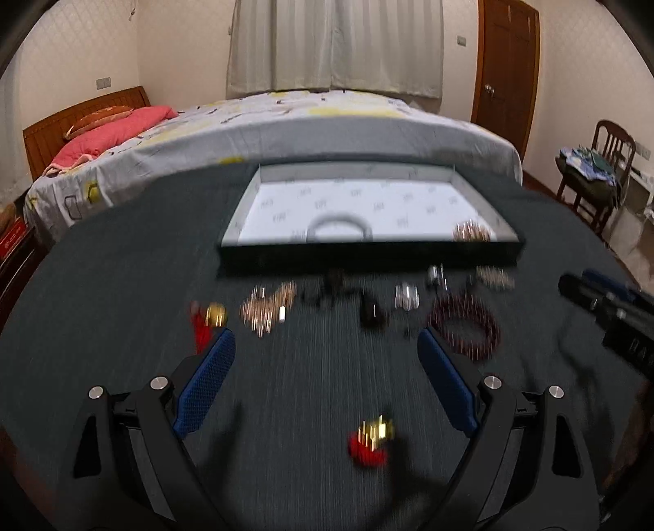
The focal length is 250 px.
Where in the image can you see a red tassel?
(211,317)

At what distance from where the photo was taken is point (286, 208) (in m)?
0.32

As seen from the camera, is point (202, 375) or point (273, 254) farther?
point (273, 254)

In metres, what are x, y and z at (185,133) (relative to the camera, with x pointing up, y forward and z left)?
(0.368, 0.563, 0.402)

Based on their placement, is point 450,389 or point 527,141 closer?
point 450,389

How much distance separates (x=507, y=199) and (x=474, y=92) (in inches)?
81.92

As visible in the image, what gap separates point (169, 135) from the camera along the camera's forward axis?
1.971 feet

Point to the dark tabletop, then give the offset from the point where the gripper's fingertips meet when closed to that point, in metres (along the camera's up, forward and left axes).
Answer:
(123, 286), offset (0.009, 0.084, 0.230)

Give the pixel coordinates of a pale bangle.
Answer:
(339, 229)

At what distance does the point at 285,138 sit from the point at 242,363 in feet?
1.77

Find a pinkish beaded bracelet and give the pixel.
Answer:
(268, 306)

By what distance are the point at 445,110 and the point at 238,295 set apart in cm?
228.9

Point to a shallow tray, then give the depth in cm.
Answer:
(368, 255), 22.2 cm

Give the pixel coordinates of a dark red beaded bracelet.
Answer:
(466, 327)

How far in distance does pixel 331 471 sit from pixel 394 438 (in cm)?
4.3

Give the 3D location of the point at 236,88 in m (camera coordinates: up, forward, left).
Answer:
(1.348, 1.499, 0.693)

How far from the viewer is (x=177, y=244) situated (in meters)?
0.27

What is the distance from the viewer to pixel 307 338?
0.18 metres

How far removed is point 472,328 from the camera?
0.590 ft

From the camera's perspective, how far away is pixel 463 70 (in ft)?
4.68

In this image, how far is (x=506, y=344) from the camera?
0.538 feet

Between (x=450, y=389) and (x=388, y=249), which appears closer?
(x=450, y=389)

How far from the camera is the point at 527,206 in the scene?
13.87 inches
